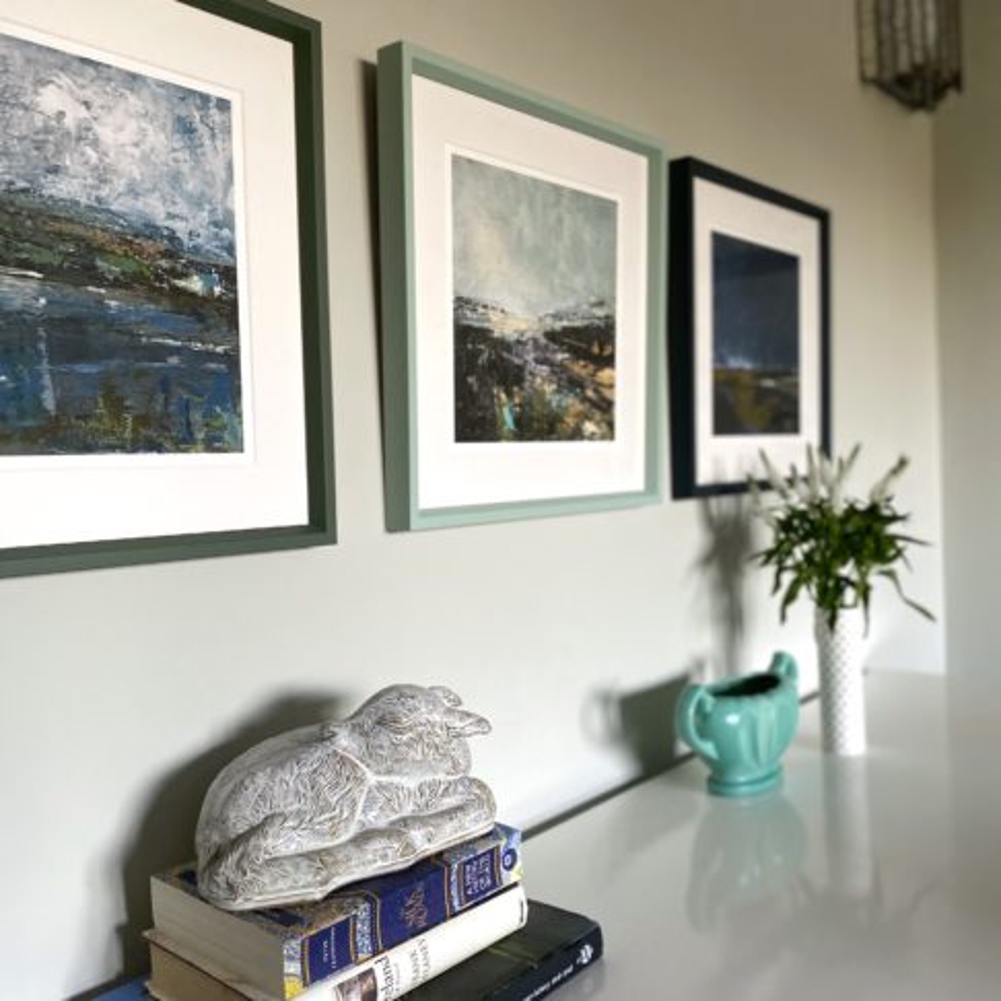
As for the sage green picture frame at column 406, row 289 and the turquoise ceramic pitcher at column 742, row 726, the farther away is the turquoise ceramic pitcher.
Taking the surface at column 458, row 225 as the reference, the dark navy picture frame at column 688, row 326 is farther away by 0.34 m.
In camera coordinates, the white textured vase at column 841, row 680 has a depth of 1.90 m.
In camera coordinates, the surface at column 104, row 540 has a depth of 1.33 m.
